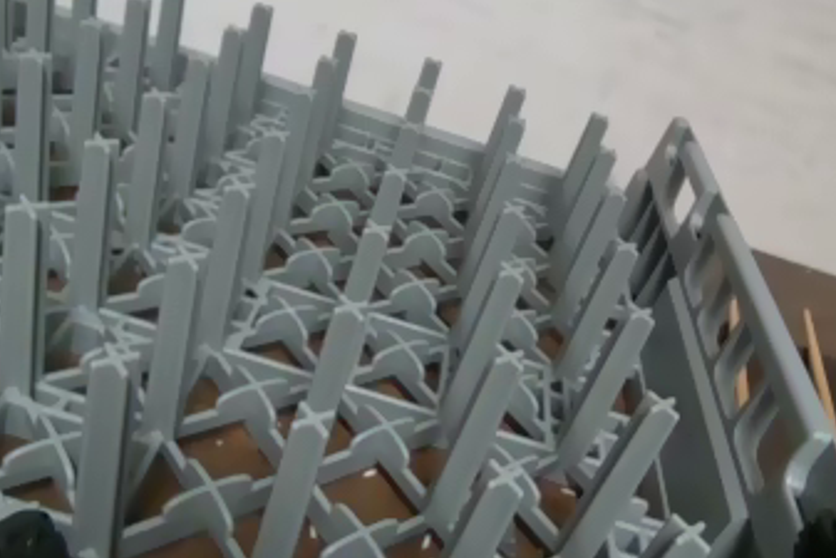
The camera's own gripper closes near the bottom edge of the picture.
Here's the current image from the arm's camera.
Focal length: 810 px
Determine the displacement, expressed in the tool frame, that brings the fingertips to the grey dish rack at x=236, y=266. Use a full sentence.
It's 7.2 cm left, 6.5 cm down and 21.2 cm forward in the gripper's frame.
